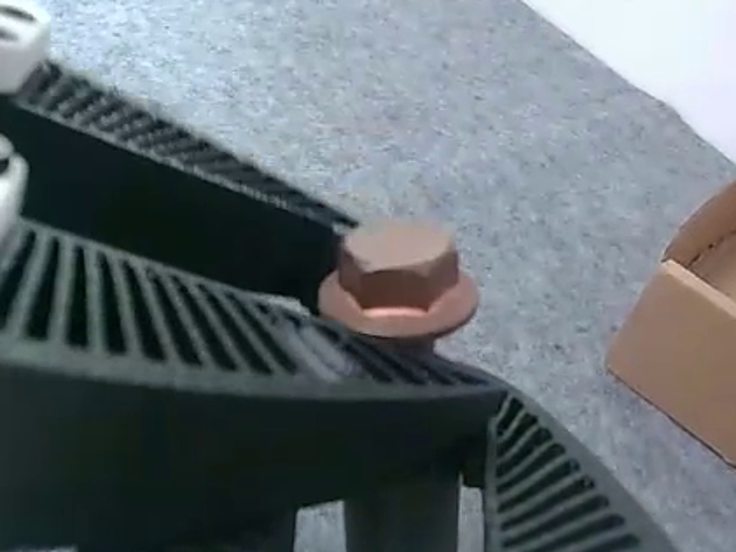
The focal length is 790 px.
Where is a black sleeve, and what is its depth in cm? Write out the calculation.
Location: (399, 524)
Opposite edges: (347, 538), (457, 538)
Size in the image = 457 − 347 = 110 px
True size ≈ 1.9 cm
Depth = focal length × true size ÷ size in the image = 790 × 1.9 ÷ 110 = 13.6 cm
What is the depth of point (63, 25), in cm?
45.4
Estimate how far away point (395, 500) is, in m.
0.12
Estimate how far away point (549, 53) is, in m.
0.57
